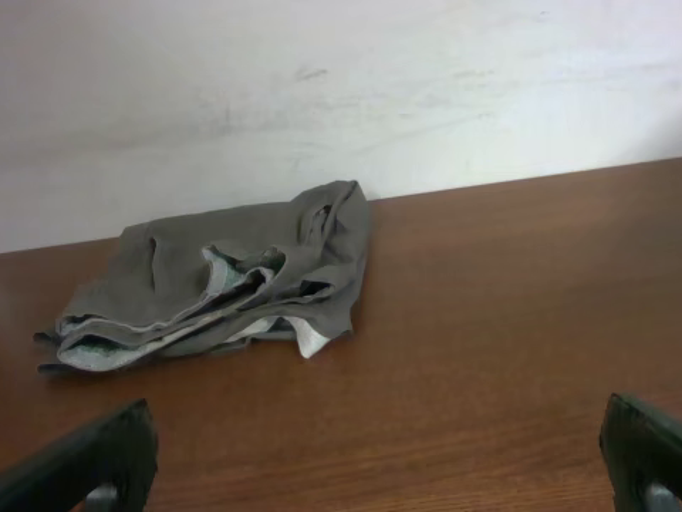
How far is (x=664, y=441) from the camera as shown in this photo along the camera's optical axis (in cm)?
7.0

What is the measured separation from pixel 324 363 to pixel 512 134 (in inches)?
15.54

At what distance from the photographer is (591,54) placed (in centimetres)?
52.9

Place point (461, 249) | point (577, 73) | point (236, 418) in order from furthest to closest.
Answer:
1. point (577, 73)
2. point (461, 249)
3. point (236, 418)

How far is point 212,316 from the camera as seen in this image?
399 mm

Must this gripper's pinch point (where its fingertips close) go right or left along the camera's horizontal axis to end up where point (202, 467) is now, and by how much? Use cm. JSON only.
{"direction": "left", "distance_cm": 9.7}

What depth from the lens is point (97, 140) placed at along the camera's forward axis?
1.956 feet

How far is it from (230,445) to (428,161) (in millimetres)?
421

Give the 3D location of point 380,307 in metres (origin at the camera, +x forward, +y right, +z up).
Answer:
(0.420, 0.037, -0.047)

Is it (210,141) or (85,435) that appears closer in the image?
(85,435)

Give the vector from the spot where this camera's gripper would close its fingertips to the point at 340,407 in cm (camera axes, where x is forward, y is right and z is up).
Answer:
(23.3, -0.7, -7.3)

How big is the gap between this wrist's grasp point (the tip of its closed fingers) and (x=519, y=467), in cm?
21.3

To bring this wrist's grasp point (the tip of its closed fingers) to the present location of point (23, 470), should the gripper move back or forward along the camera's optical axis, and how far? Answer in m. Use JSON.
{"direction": "back", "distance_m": 0.026}

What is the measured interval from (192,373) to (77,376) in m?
0.108

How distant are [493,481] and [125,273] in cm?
39.3

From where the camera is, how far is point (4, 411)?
39.1cm

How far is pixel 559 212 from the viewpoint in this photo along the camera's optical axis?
512mm

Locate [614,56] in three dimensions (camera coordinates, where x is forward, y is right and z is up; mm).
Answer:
(529, 332, 243)

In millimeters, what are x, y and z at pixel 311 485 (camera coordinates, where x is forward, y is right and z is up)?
(279, -17, -138)

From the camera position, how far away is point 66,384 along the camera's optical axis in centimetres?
40.7

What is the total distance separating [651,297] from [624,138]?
1.008 ft

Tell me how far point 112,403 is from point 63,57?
40.8 centimetres

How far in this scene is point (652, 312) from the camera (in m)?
0.350

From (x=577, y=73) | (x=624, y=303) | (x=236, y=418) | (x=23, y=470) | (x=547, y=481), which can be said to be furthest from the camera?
(x=577, y=73)

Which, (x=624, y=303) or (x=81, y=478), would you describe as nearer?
(x=81, y=478)

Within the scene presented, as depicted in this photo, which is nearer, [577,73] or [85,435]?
[85,435]

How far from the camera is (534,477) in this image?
0.836 feet
